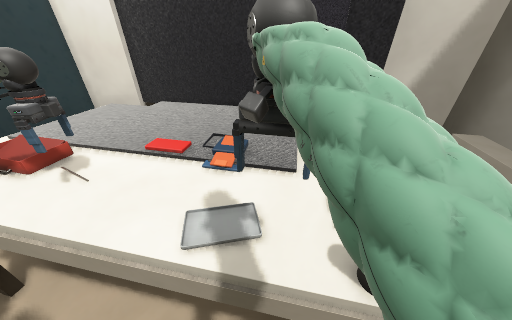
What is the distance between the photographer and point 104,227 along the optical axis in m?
0.514

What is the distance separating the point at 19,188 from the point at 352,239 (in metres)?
1.010

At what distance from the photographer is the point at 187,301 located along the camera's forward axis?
3.314 ft

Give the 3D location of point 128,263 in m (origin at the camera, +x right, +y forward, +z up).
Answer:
(-0.313, 0.471, -0.254)

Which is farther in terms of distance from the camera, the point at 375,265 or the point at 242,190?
the point at 242,190

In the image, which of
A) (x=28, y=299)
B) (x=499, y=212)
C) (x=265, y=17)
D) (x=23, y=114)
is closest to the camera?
(x=499, y=212)

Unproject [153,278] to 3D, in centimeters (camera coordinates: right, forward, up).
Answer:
(-25.4, 47.5, -29.4)

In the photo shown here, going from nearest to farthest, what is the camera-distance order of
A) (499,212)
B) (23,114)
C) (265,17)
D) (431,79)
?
(499,212)
(265,17)
(23,114)
(431,79)

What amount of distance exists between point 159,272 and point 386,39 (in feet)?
4.896

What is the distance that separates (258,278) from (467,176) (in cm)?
41.1

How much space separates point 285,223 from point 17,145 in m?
1.148

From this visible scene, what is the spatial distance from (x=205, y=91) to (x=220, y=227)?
3.933 ft

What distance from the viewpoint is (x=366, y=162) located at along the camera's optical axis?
4.17 inches

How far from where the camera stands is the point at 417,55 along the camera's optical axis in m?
1.233

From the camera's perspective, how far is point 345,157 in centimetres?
11.5

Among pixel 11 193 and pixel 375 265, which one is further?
pixel 11 193

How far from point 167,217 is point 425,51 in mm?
1712

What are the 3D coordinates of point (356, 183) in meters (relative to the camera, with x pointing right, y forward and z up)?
(0.057, 0.108, -0.013)

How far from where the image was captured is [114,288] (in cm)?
106.1

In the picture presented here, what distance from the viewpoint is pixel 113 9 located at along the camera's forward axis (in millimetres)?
1260

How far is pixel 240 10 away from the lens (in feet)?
3.768

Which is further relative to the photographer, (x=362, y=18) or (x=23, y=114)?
(x=362, y=18)

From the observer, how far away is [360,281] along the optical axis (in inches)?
15.60
